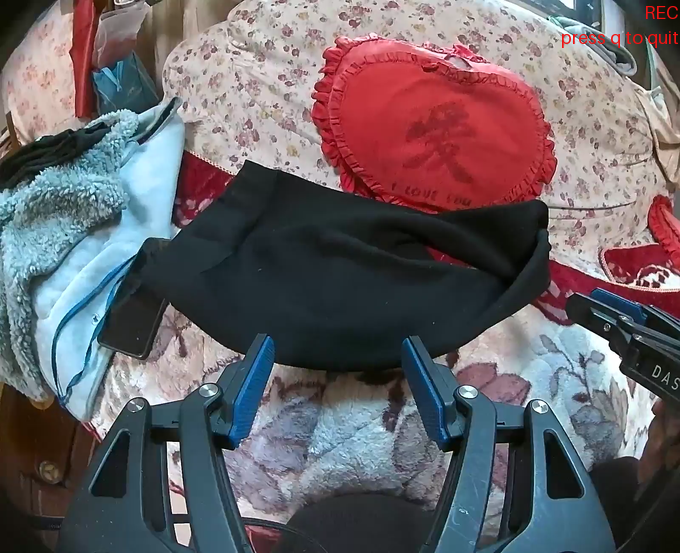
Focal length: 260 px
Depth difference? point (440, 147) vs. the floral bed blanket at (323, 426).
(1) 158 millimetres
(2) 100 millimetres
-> (1) 158 millimetres
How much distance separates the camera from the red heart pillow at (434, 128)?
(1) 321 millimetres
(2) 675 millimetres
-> (1) 321 millimetres
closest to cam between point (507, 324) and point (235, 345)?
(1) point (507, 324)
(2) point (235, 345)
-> (2) point (235, 345)
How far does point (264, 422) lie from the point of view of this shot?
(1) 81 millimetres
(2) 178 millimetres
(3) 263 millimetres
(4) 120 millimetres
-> (2) 178 millimetres
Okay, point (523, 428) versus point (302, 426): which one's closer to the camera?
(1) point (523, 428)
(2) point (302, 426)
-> (1) point (523, 428)
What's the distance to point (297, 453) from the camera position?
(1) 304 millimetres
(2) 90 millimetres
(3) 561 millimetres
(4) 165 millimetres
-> (4) 165 millimetres
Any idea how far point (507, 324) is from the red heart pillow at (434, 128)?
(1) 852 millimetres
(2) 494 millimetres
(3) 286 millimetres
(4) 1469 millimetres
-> (3) 286 millimetres
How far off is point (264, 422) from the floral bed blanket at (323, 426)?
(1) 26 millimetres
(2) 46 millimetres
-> (2) 46 millimetres
